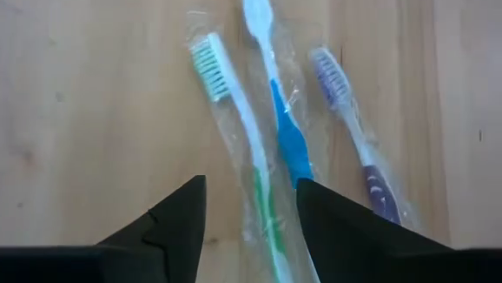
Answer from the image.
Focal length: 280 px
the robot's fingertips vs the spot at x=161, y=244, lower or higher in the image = higher
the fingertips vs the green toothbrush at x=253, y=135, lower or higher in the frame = lower
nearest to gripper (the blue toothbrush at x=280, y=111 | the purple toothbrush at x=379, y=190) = the blue toothbrush
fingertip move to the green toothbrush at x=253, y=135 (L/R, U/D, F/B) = 0cm right, then 1cm up, then 3cm forward
